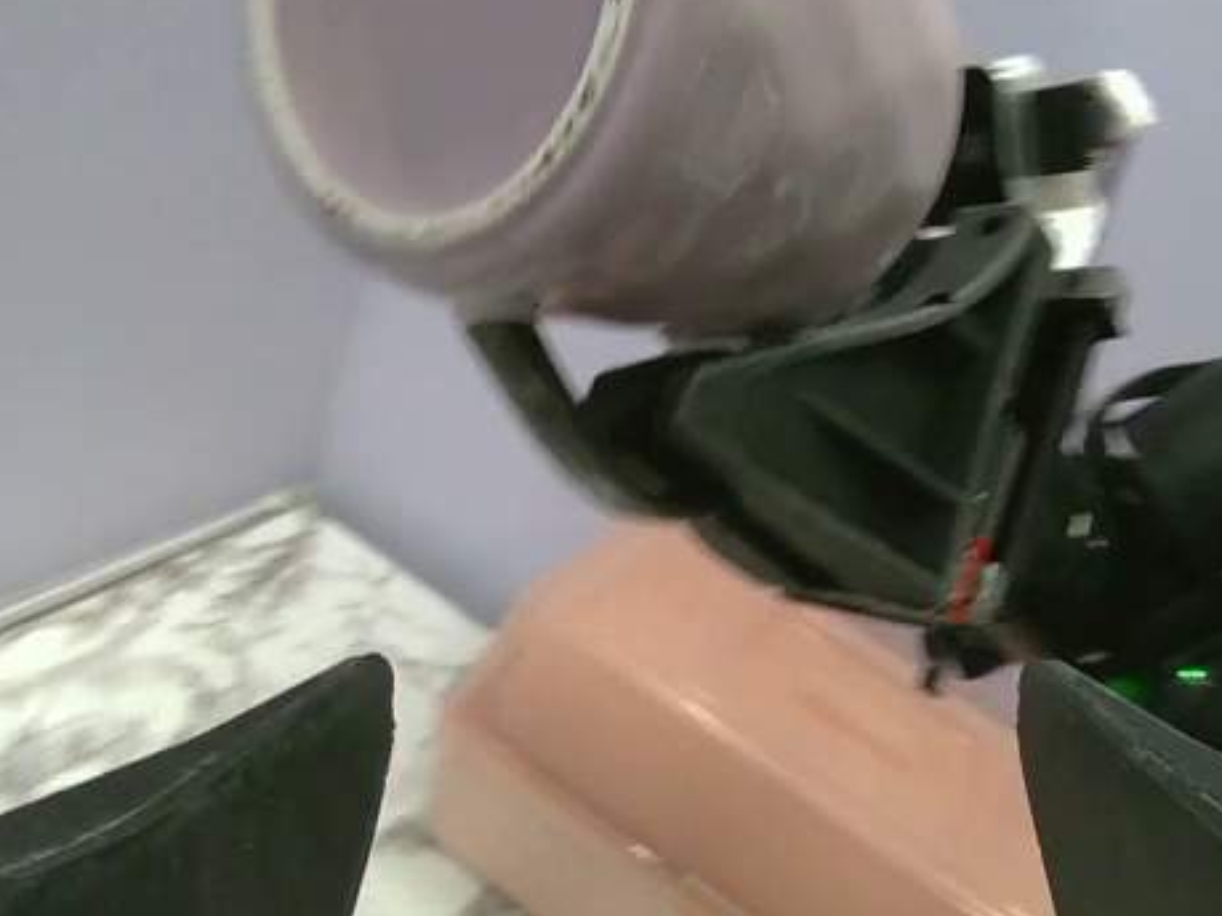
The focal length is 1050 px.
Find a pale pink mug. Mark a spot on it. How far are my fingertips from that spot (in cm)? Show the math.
Where the fingertips would meet: at (704, 683), depth ~ 14.9 cm
Pale pink mug: at (674, 113), depth ~ 13.9 cm
Forward = object depth - fingertip depth = 13.9 - 14.9 = -1.0 cm
Right of the fingertips ~ -0.4 cm
Down from the fingertips ~ -7.7 cm
Straight-line distance = sqrt(forward**2 + right**2 + down**2) = sqrt((-1.0)**2 + (-0.4)**2 + (-7.7)**2) = 7.8 cm
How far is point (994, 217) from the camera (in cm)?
25.2
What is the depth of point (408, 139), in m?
0.148
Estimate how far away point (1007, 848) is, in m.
0.606
